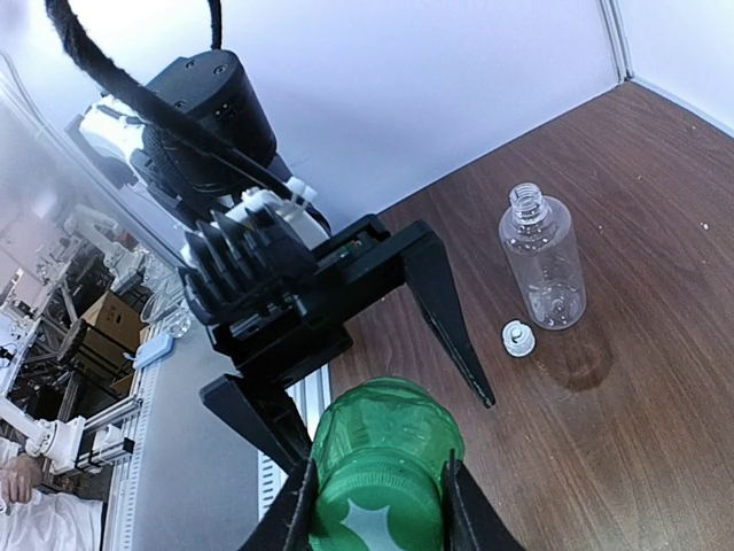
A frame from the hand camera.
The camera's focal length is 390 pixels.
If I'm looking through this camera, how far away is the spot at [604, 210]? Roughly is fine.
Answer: 45 centimetres
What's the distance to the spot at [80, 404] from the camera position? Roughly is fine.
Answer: 243 centimetres
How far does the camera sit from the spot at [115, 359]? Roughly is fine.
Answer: 215 centimetres
